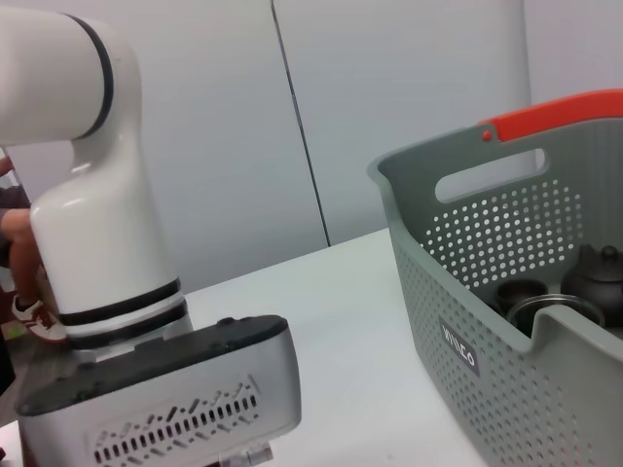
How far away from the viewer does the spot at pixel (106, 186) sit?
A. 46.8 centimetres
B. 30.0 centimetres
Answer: B
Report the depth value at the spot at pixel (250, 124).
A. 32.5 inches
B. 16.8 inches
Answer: A
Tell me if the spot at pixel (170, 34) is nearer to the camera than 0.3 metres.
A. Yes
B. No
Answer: B
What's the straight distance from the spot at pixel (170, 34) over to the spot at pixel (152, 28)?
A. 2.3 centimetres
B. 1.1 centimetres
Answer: A
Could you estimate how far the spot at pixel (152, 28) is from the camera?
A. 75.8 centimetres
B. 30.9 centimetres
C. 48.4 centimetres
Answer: A
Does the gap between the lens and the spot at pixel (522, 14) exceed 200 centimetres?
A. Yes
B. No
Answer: B
